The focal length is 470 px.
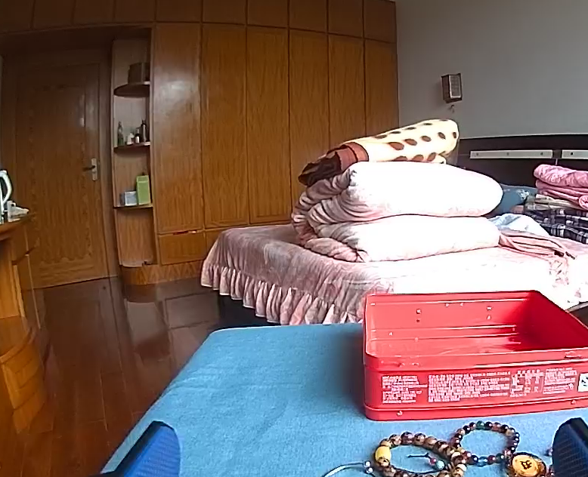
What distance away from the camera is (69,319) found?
281.5 centimetres

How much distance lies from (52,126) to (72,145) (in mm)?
266

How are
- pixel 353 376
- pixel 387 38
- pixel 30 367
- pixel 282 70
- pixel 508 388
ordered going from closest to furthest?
pixel 508 388, pixel 353 376, pixel 30 367, pixel 282 70, pixel 387 38

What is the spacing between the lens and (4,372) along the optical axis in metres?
1.304

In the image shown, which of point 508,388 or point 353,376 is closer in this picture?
point 508,388

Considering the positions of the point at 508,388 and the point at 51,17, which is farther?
the point at 51,17

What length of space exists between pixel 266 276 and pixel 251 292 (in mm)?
170

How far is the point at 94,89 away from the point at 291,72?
173.7cm

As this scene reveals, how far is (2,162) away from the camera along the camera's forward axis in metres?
3.452

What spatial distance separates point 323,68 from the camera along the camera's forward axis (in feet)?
13.103

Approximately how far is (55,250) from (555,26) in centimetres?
431.4

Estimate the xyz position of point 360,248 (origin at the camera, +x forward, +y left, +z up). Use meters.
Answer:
(1.450, -0.209, -0.032)

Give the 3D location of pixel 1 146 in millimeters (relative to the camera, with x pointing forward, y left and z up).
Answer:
(3430, 2581, 858)

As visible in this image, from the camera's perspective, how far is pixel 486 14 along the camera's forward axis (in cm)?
320.3

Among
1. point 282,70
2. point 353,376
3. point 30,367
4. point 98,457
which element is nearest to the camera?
point 353,376

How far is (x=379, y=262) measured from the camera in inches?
56.33

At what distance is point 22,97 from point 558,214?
4096 millimetres

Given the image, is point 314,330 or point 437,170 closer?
point 314,330

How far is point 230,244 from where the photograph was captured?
242.9 centimetres

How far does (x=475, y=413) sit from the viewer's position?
403mm

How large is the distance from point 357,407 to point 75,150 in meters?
3.930

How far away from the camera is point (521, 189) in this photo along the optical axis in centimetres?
275.1

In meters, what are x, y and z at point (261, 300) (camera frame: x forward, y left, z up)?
(1.946, 0.137, -0.256)
